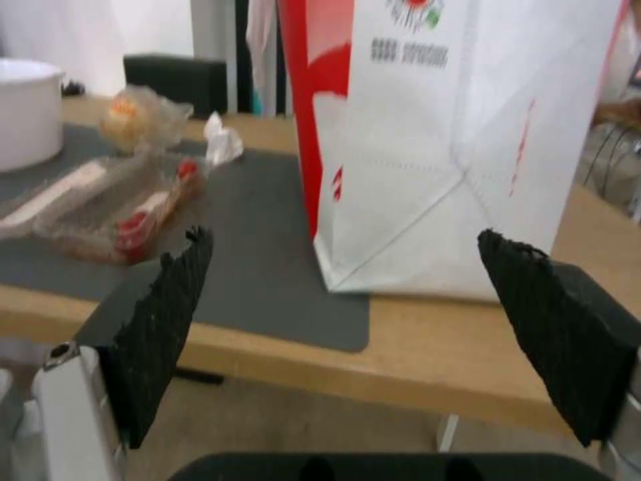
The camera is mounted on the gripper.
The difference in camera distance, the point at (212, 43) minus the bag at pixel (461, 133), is 0.690 m.
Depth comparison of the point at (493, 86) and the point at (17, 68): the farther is the point at (17, 68).
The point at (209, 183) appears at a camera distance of 0.482 m.
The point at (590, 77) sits 0.252 m from the camera.
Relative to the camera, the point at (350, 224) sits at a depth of 0.284 m.
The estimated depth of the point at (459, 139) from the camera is 0.256 m.
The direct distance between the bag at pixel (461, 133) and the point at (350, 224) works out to 0.104 m.
